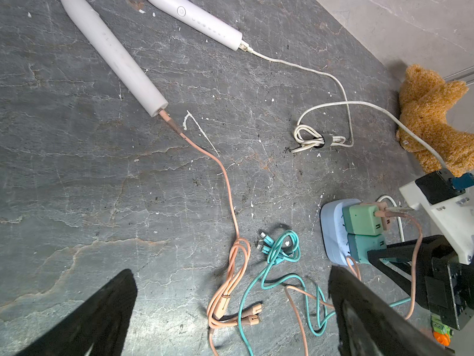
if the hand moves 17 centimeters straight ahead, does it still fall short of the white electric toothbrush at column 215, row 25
Yes.
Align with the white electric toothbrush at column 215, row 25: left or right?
My answer: left.
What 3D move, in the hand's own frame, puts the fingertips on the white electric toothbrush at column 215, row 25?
Go 2.5 centimeters left, 13.1 centimeters up and 26.5 centimeters forward.
